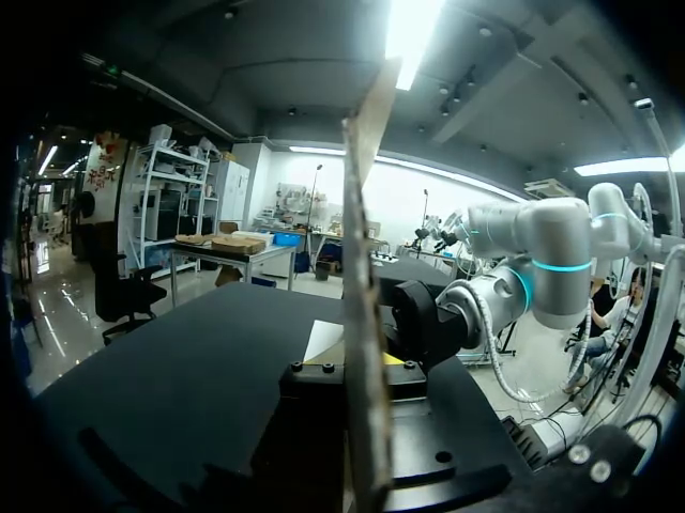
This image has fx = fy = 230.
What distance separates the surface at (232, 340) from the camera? around 0.39 m
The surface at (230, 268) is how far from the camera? around 1.86 m
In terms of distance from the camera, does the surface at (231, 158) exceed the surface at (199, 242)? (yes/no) yes
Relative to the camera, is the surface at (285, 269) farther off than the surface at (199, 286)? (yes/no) yes
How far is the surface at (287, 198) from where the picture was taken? around 4.58 m
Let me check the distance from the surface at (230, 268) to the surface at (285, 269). around 1.66 m
